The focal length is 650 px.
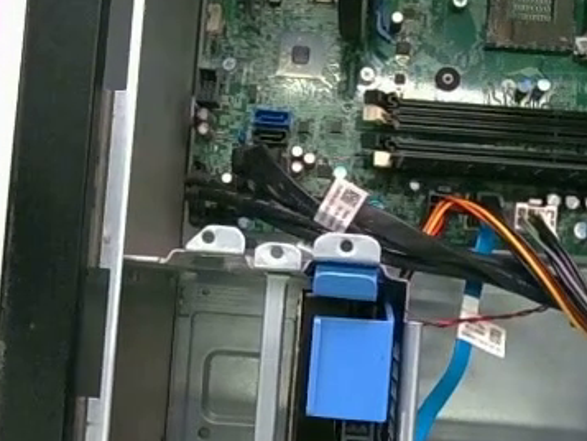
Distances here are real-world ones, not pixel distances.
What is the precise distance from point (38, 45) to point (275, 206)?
0.115m

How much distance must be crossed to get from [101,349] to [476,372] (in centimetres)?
21.3

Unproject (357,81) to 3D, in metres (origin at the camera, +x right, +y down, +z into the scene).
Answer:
(0.031, -0.066, 0.317)

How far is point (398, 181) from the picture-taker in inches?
12.11

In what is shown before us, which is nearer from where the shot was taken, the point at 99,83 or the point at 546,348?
the point at 99,83

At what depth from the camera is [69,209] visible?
0.158m

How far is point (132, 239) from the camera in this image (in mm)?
172

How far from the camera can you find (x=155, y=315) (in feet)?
0.922

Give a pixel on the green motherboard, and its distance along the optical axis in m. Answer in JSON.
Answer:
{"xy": [515, 66], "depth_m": 0.314}

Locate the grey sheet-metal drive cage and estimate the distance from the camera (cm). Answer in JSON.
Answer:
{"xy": [219, 394], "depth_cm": 31.9}

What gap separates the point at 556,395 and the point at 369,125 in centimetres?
16.2

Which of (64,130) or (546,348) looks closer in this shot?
(64,130)

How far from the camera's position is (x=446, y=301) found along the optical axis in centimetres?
26.3

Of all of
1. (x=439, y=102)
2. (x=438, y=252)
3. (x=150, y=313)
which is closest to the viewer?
(x=438, y=252)

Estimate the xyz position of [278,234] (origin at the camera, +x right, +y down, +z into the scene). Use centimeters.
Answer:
(-0.7, 0.7, 30.8)

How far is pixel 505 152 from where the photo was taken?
30.0 cm

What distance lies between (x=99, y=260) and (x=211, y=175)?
0.509 feet

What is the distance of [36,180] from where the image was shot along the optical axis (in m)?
0.159

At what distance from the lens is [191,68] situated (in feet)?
1.022
